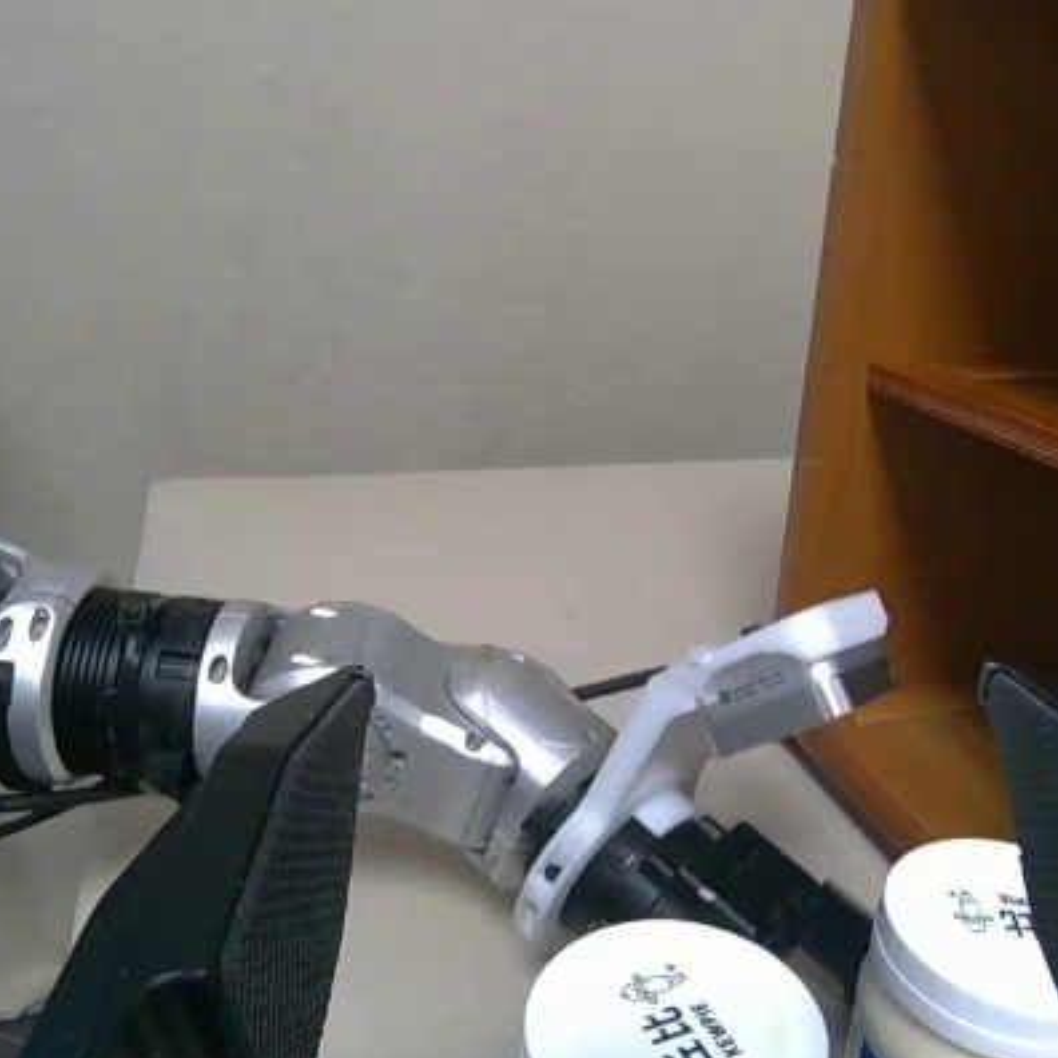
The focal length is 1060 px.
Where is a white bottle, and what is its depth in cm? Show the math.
Pixel: (671, 1035)
Edge pixels: (524, 1044), (826, 1044)
Size in the image = 826 − 524 = 302 px
Actual size ≈ 5.1 cm
Distance = focal length × actual size / size in the image = 1060 × 5.1 / 302 = 17.9 cm
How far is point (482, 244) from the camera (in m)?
0.895
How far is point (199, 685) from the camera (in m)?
0.286
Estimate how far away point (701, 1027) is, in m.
0.181
